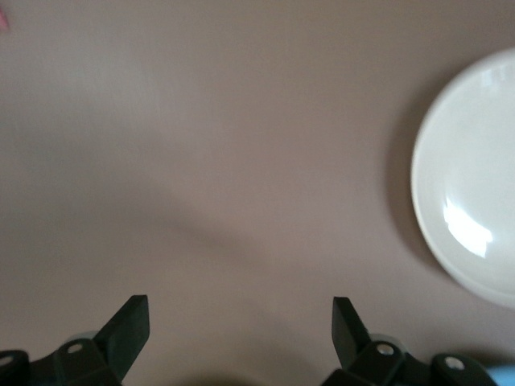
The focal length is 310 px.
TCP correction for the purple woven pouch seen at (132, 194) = purple woven pouch not found
pixel of the cream plate = (475, 185)
